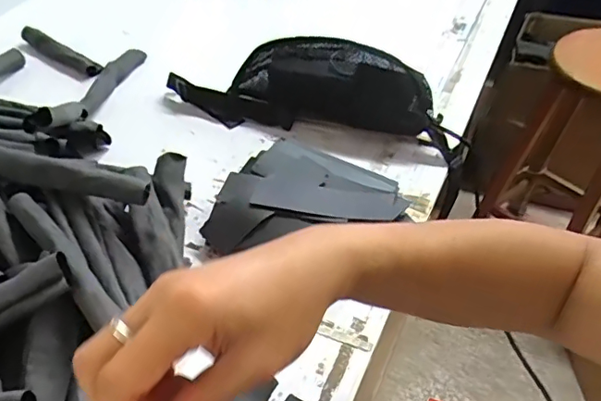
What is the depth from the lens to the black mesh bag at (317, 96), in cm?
70.0
